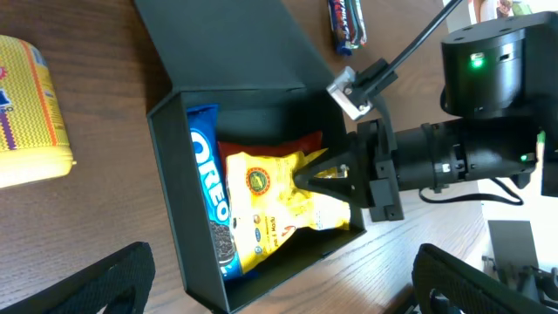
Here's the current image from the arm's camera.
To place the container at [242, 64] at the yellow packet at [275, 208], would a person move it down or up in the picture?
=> down
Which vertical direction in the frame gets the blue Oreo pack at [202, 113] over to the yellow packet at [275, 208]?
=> down
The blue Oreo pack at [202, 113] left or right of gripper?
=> left
